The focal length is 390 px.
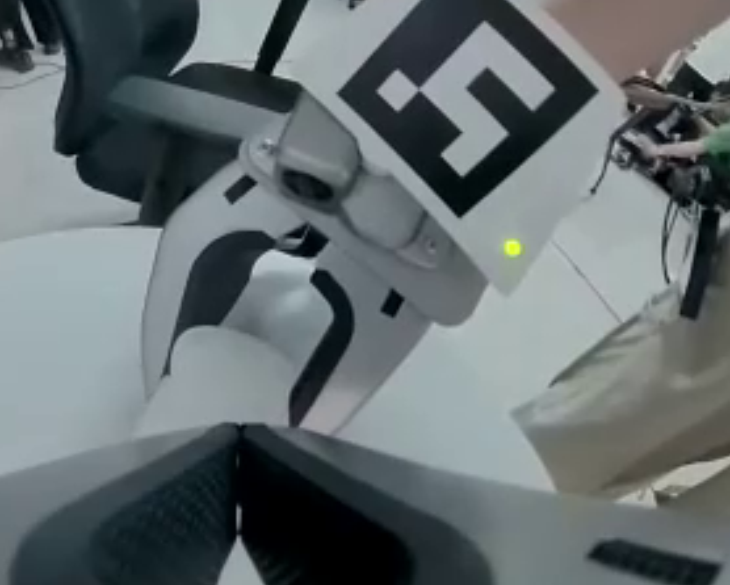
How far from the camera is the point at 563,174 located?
0.351ft

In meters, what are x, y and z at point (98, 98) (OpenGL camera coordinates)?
(-0.387, 0.294, -0.455)

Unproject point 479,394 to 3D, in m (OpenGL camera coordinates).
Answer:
(0.077, -0.068, -0.273)

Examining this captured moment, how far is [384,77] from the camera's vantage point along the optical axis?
105 mm

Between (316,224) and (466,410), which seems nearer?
(316,224)

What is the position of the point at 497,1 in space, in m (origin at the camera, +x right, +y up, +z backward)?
(0.041, 0.076, -0.094)

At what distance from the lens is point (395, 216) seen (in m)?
0.133

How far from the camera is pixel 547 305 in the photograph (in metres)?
1.570

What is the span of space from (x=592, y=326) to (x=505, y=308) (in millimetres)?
455

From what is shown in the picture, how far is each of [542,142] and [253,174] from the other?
97 mm

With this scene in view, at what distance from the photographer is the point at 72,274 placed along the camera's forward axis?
0.692ft

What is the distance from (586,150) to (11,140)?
5.635 feet

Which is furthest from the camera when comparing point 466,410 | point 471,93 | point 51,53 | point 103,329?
point 51,53

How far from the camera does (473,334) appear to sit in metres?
1.351

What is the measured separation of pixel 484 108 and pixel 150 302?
0.145m

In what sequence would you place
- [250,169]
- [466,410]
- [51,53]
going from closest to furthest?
[250,169] → [466,410] → [51,53]

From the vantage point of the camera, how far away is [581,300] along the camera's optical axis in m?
1.681

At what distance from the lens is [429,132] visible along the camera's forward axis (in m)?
0.109

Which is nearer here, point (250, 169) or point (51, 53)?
point (250, 169)

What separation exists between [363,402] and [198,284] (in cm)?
8.5

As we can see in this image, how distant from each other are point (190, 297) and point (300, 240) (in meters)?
0.053

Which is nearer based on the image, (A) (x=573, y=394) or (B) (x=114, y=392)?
(B) (x=114, y=392)

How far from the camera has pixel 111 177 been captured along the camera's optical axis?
0.512 metres
